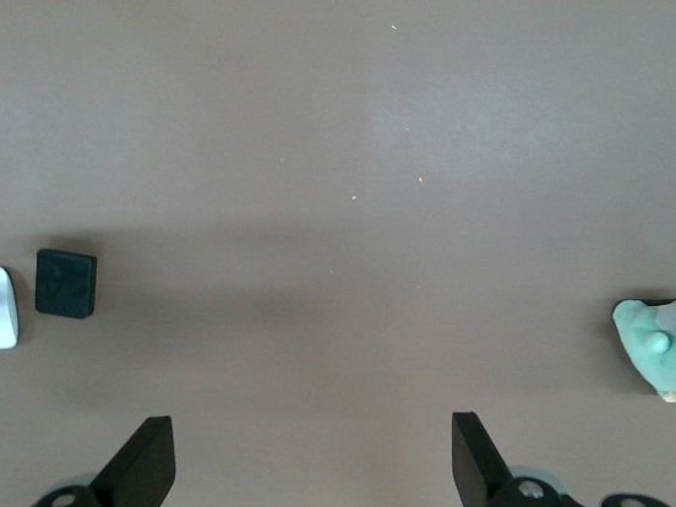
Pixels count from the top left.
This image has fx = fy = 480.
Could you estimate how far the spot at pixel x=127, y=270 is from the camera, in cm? 62 centimetres
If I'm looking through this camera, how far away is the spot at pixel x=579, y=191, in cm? 56 centimetres
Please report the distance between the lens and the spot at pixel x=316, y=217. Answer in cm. 59 centimetres
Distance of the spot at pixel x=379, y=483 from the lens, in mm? 647 millimetres
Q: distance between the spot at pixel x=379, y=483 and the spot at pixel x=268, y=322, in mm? 270 millimetres
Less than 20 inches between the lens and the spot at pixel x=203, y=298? nope
